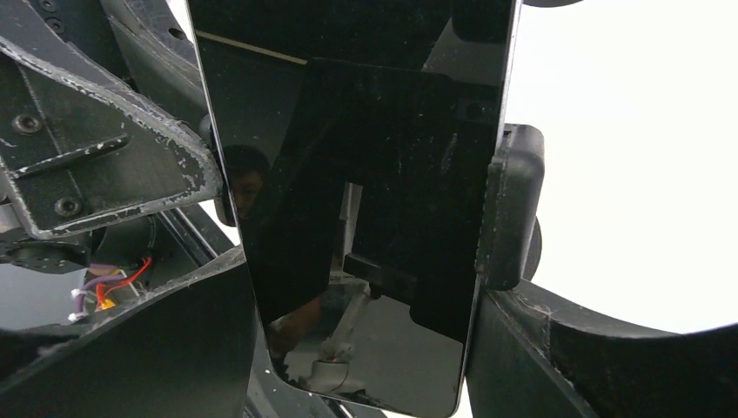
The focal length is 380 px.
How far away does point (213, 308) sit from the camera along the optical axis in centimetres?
9.3

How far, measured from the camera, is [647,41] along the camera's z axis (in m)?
0.30

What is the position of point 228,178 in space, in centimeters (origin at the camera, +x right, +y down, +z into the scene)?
(-3.7, -0.8, 10.1)

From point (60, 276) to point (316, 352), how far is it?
47.7 cm

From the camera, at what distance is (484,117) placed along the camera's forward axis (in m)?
0.08

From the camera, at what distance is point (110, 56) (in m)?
0.15

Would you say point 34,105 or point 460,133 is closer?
point 460,133

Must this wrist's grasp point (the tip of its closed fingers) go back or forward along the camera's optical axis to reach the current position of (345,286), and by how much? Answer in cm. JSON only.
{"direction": "back", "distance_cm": 4.0}

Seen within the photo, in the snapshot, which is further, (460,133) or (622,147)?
(622,147)

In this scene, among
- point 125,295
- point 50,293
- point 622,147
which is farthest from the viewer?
point 50,293

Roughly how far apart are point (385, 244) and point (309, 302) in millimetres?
33

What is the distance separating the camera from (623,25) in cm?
30.6

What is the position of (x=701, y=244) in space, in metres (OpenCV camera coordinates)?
(0.230, 0.025, 0.254)

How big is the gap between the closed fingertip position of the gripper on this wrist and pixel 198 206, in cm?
31.6

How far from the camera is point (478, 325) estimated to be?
112mm

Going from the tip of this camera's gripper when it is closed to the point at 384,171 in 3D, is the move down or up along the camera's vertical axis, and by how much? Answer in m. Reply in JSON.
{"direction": "up", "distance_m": 0.027}

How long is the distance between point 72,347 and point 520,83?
347 millimetres

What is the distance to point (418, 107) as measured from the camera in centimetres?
8.5

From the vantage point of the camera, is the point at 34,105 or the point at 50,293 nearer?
the point at 34,105

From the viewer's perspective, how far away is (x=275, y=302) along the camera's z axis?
0.12m

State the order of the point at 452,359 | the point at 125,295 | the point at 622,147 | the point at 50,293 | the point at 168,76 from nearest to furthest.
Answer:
1. the point at 452,359
2. the point at 168,76
3. the point at 622,147
4. the point at 125,295
5. the point at 50,293

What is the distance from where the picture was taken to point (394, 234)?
0.10 meters

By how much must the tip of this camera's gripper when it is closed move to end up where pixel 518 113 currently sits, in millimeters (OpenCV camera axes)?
(131, -98, 167)

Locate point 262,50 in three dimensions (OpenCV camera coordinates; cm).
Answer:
(-2.4, -3.6, 8.6)

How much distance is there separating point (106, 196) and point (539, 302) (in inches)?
5.17

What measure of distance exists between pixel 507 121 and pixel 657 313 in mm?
177

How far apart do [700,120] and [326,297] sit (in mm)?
315
